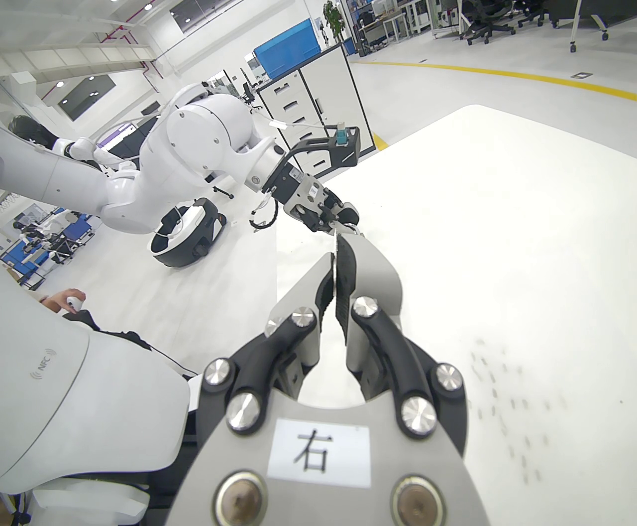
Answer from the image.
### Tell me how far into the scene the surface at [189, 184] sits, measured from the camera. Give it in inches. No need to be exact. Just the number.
13

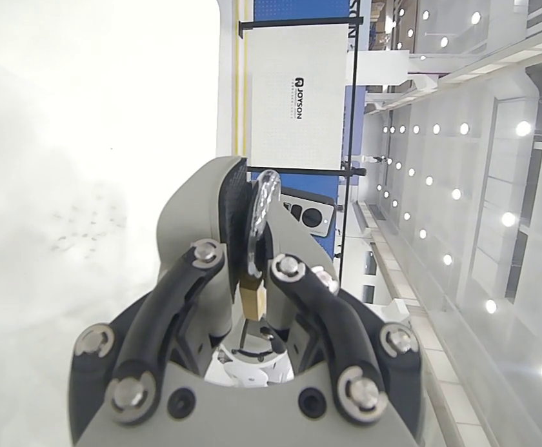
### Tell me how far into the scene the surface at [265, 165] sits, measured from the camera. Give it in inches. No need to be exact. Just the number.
128

